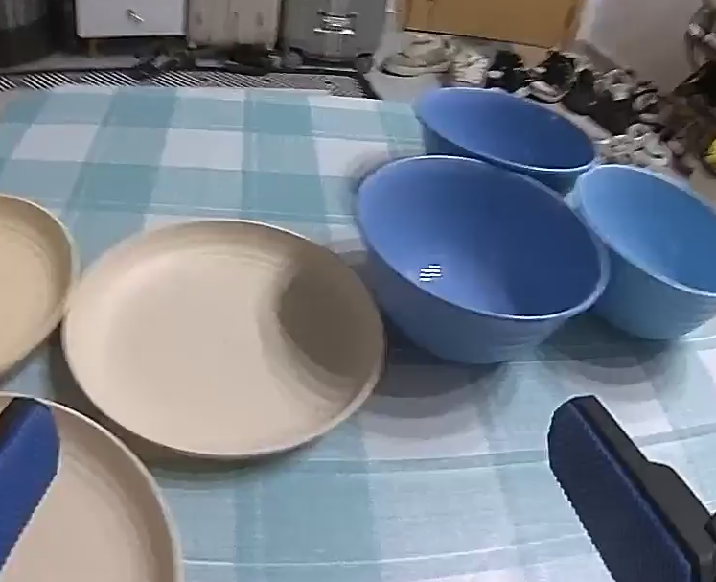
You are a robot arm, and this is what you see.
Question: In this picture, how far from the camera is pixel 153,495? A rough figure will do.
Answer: About 26cm.

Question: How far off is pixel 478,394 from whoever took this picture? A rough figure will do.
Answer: About 36cm.

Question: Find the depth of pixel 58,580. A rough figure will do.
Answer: I'd estimate 23cm.

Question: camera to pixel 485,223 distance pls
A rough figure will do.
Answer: The camera is 43cm from pixel 485,223.

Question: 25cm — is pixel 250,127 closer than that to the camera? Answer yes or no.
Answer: No

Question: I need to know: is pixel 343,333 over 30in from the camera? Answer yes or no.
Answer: No

